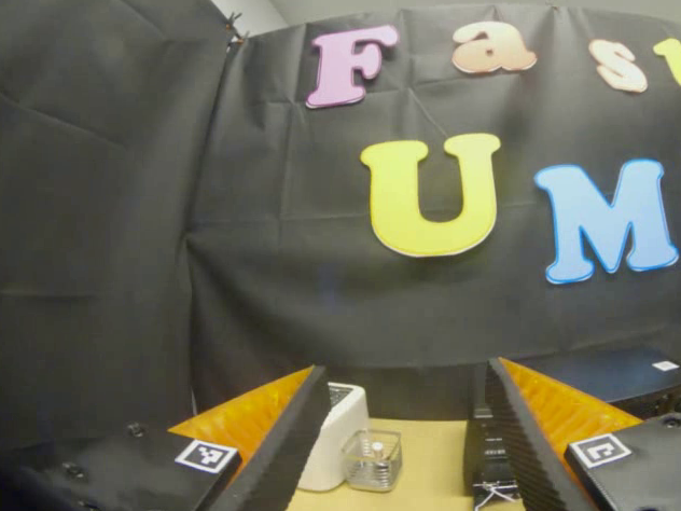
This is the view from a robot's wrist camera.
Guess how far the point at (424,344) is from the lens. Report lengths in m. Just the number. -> 0.745
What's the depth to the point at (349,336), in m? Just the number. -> 0.795
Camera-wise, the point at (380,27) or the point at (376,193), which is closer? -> point at (376,193)
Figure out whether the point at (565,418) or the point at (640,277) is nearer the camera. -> point at (565,418)
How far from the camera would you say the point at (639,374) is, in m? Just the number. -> 0.352
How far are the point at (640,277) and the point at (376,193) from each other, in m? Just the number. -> 0.711
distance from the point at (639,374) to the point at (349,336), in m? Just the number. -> 0.613
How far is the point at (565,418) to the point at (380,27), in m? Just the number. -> 1.331
